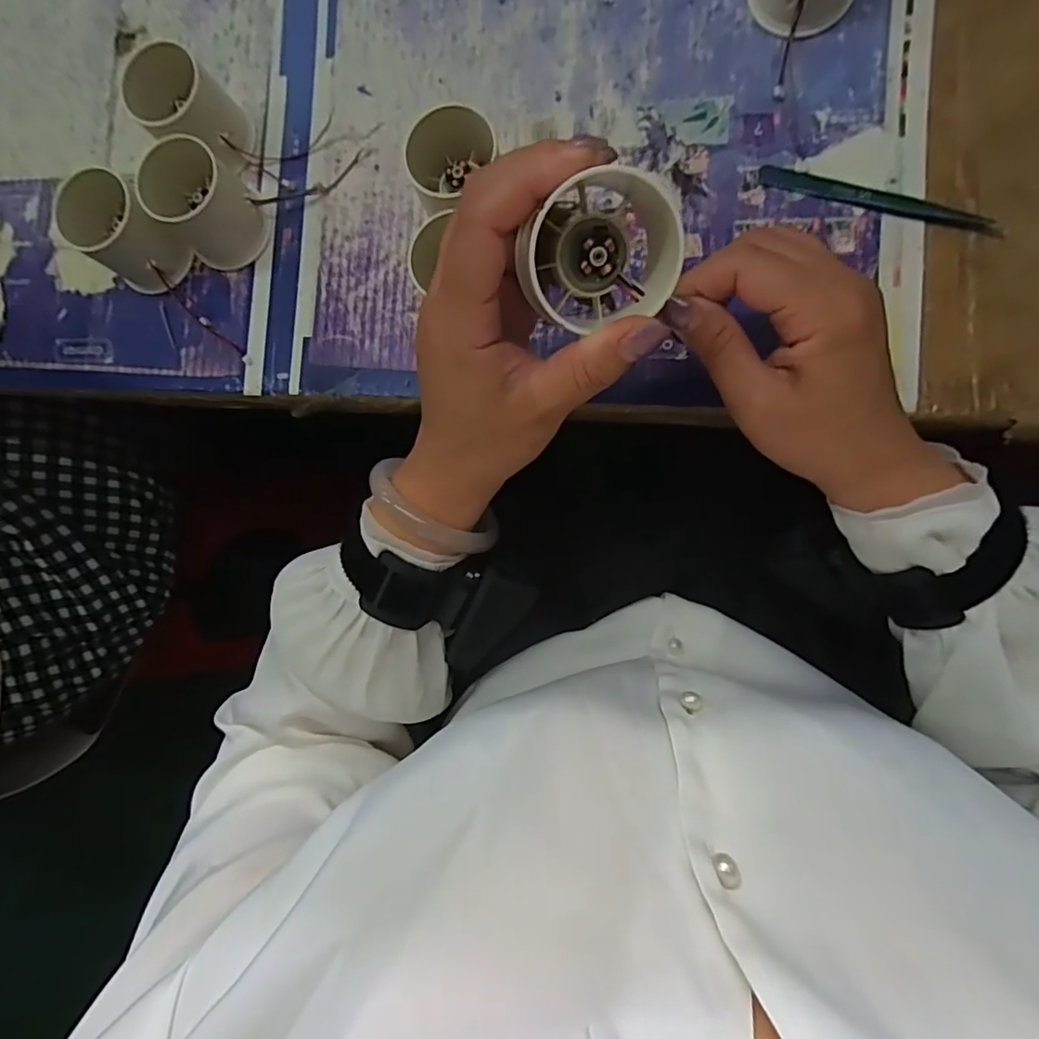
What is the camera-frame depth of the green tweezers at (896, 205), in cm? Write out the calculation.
Edge pixels: (757, 174), (1003, 228)
Actual span across the view ~ 13.7 cm
Apparent span = sqrt((1003 - 757)**2 + (228 - 174)**2) = 252 px
Focal length ~ 550 px
Distance from the camera = focal length * actual span / apparent span = 550 * 13.7 / 252 = 29.9 cm
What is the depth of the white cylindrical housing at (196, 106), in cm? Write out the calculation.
Edge pixels: (131, 55), (244, 168)
Actual span across the view ~ 9.8 cm
Apparent span = sqrt((244 - 131)**2 + (168 - 55)**2) = 160 px
Distance from the camera = focal length * actual span / apparent span = 550 * 9.8 / 160 = 33.7 cm
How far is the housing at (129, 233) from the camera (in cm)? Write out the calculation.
Edge pixels: (65, 180), (173, 288)
Actual span across the view ~ 9.5 cm
Apparent span = sqrt((173 - 65)**2 + (288 - 180)**2) = 153 px
Distance from the camera = focal length * actual span / apparent span = 550 * 9.5 / 153 = 34.2 cm
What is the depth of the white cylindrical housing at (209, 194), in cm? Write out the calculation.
Edge pixels: (144, 156), (260, 255)
Actual span across the view ~ 9.2 cm
Apparent span = sqrt((260 - 144)**2 + (255 - 156)**2) = 153 px
Distance from the camera = focal length * actual span / apparent span = 550 * 9.2 / 153 = 33.1 cm
